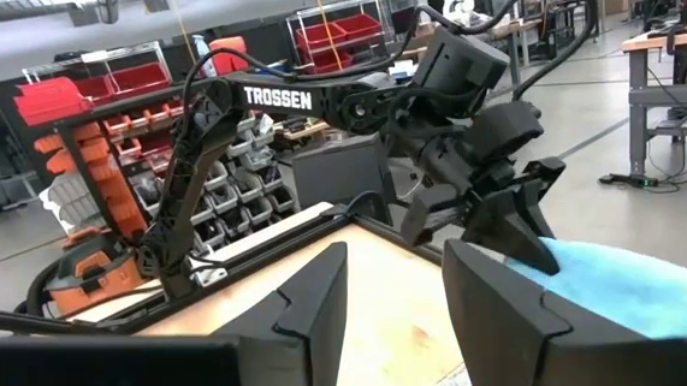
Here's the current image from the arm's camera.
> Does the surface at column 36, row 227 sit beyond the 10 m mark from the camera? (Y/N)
N.
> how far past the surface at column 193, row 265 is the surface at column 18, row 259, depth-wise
2.83 m.
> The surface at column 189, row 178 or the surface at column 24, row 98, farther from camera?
The surface at column 24, row 98.
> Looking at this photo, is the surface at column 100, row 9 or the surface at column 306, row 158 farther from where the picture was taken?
The surface at column 100, row 9.
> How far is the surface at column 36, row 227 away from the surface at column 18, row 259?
0.99 m.
